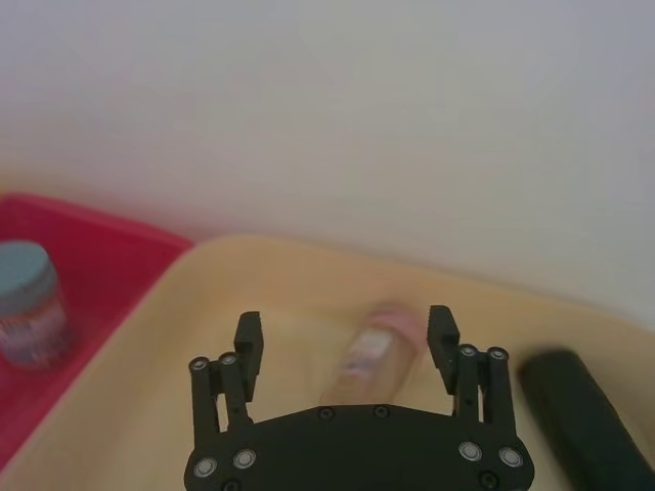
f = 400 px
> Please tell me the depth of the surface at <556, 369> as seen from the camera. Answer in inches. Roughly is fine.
11 inches
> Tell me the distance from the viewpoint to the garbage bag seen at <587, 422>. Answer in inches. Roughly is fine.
10 inches
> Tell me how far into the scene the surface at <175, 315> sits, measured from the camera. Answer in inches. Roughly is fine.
11 inches
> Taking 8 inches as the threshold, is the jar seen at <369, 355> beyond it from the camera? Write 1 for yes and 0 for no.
1
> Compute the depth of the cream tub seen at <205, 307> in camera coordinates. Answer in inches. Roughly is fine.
12 inches
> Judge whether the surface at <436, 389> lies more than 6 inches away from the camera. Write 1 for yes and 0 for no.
1
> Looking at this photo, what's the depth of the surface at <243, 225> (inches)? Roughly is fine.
13 inches
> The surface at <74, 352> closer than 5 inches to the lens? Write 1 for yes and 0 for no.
0
